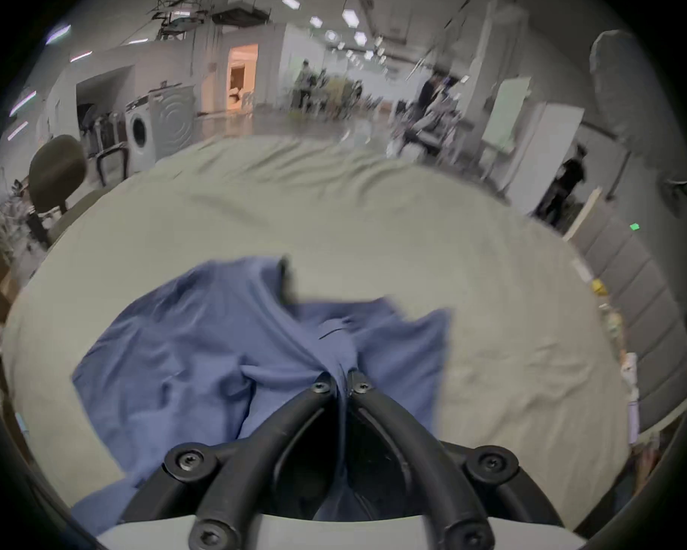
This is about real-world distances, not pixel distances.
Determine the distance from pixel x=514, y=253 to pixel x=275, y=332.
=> around 63.4 centimetres
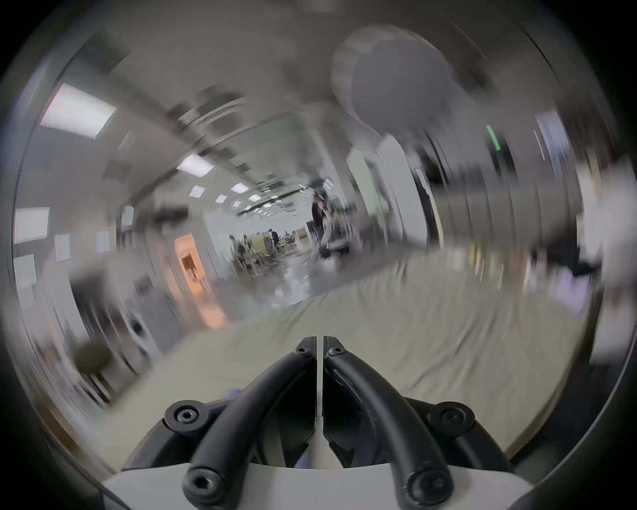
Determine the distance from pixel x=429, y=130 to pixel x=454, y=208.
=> around 60.0 centimetres
